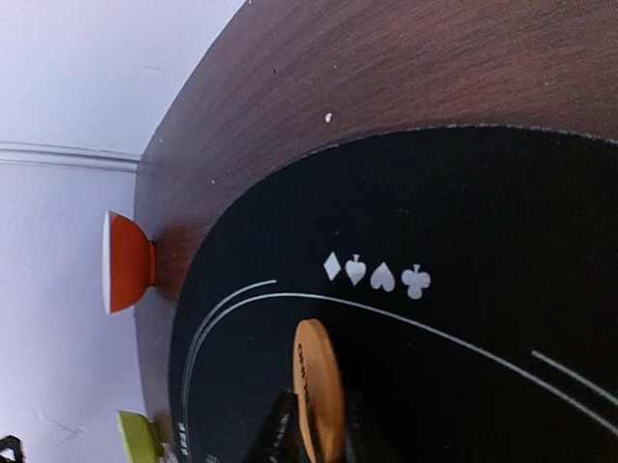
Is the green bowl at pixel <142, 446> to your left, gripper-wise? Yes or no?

Yes.

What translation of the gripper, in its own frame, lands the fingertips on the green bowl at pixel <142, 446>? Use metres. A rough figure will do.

The hand-frame displacement from the fingertips to the green bowl at pixel <142, 446> is 0.24 m to the left, 0.33 m down and 0.14 m forward.

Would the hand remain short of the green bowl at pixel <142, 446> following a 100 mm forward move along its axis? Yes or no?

Yes.

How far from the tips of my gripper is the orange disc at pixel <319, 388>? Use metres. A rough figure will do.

Around 0.01 m to the orange disc at pixel <319, 388>.

